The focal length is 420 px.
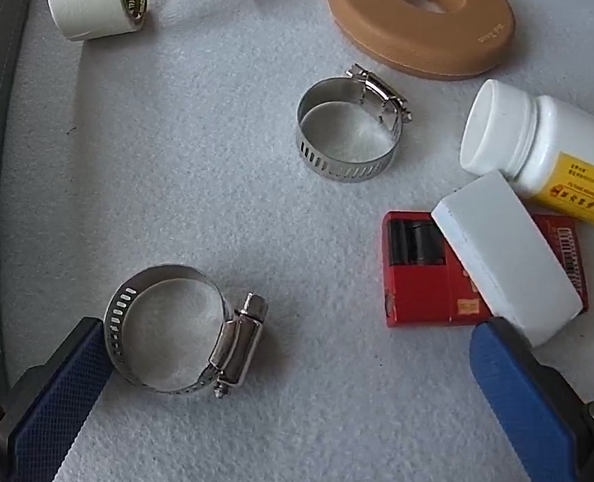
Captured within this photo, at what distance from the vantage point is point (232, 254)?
12.5cm

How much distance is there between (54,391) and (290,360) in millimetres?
63

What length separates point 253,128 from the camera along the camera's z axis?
140mm

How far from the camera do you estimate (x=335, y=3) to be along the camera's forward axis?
0.148m

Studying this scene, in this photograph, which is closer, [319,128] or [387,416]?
[387,416]

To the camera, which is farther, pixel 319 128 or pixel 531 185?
pixel 319 128

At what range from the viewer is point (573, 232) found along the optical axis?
0.119m

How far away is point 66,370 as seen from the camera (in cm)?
8.4

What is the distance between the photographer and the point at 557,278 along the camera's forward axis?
0.103m

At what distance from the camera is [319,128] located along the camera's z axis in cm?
14.1

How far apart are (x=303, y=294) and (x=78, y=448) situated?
8.3 cm

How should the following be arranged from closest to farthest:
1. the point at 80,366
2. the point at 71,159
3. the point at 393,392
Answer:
the point at 80,366
the point at 393,392
the point at 71,159

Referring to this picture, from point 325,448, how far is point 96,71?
16.0 cm

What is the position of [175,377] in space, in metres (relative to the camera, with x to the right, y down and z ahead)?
(-0.034, 0.039, 0.111)

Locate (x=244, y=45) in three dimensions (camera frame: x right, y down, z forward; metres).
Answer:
(-0.021, -0.078, 0.155)

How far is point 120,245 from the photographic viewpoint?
0.124 m

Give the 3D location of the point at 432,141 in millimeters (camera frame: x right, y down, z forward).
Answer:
(48, -34, 141)

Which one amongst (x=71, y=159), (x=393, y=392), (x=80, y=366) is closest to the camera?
(x=80, y=366)

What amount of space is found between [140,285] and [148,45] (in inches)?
4.02

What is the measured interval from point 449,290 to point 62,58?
176mm

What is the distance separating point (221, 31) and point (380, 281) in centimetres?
11.8

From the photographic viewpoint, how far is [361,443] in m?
0.107

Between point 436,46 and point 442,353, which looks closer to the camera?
point 442,353
